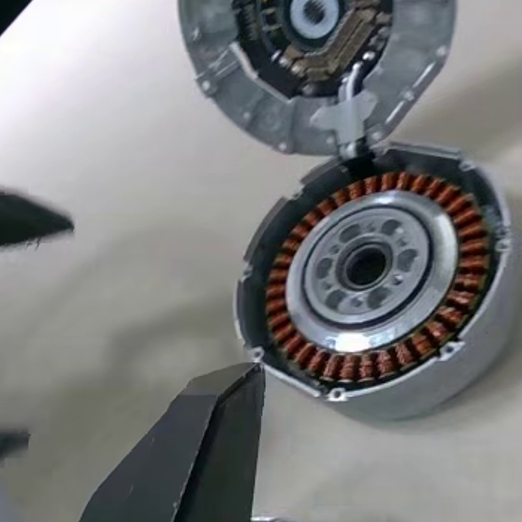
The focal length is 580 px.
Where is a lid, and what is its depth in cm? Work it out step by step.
Pixel: (313, 49)
Endpoints: (191, 55), (446, 55)
Span in the image = 446 - 191 = 255 px
Real span ≈ 8.5 cm
Depth = focal length * real span / span in the image = 580 * 8.5 / 255 = 19.3 cm
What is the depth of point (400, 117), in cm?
19.0
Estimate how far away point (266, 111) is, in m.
0.200
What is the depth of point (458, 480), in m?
0.160
